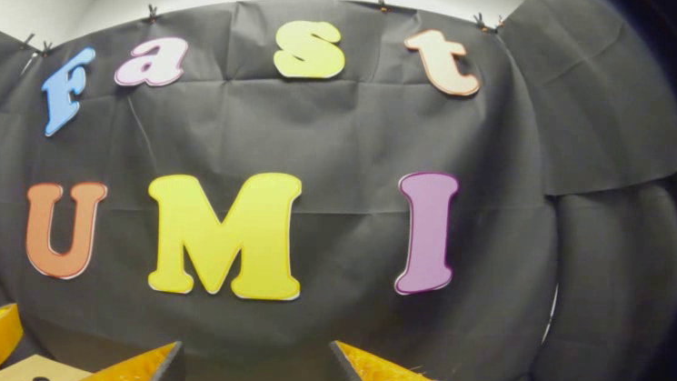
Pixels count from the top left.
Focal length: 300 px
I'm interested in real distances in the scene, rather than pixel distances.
The direct distance between pixel 486,303 and pixel 491,292 works out to 3.4 centimeters.
As the crow flies, pixel 403,216 to pixel 248,325 is 43.9 centimeters.
Measured in 3D, the distance from pixel 397,181 to pixel 75,99 is 101.0 centimeters.
